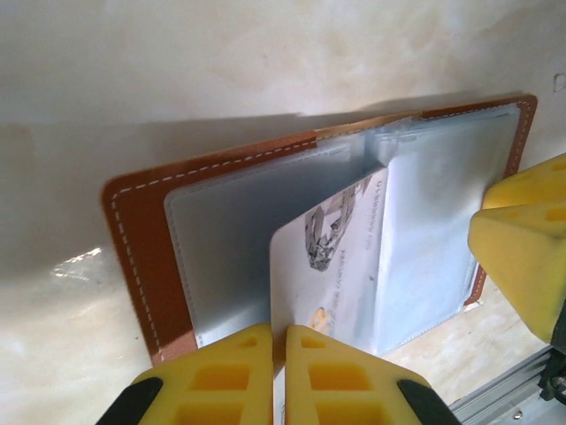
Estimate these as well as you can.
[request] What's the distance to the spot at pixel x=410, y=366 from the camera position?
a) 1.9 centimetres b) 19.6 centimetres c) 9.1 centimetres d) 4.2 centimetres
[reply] b
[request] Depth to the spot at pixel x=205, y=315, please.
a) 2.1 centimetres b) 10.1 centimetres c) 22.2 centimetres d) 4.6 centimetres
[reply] b
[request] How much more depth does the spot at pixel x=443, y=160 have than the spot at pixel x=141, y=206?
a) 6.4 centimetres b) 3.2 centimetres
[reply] b
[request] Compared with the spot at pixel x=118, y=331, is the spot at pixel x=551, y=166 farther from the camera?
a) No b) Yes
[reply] b
